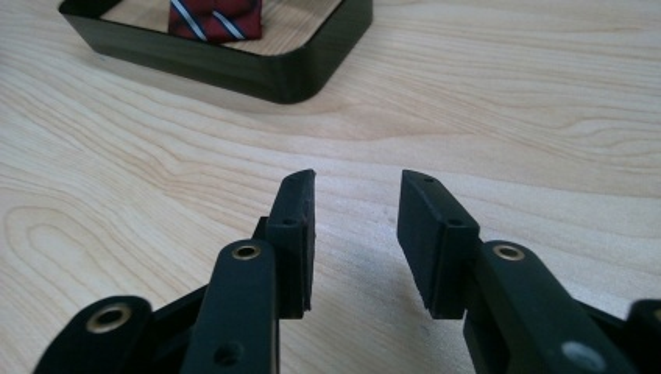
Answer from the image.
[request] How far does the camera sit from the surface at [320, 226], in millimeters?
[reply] About 136 millimeters
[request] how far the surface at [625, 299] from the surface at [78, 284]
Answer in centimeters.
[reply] About 19.9 centimeters
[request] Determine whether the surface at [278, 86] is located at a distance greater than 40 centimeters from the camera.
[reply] No
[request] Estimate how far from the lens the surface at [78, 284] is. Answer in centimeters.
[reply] About 13.9 centimeters
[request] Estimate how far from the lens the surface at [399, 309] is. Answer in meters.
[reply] About 0.115 meters
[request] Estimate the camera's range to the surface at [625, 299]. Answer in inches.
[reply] About 4.1 inches
